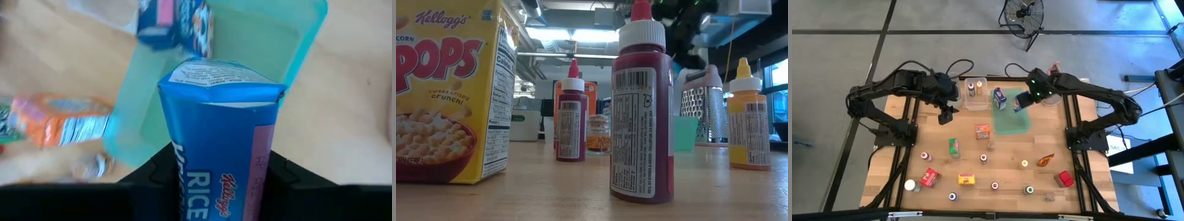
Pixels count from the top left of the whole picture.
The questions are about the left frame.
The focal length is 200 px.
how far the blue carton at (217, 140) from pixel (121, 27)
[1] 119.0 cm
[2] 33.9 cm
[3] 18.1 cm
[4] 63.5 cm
[2] 33.9 cm
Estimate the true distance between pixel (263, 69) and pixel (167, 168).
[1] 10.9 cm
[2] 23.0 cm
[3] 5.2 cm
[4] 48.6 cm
[2] 23.0 cm
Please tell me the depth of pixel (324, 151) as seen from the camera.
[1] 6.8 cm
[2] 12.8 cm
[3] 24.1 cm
[3] 24.1 cm
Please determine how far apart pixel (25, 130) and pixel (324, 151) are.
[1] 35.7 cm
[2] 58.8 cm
[1] 35.7 cm
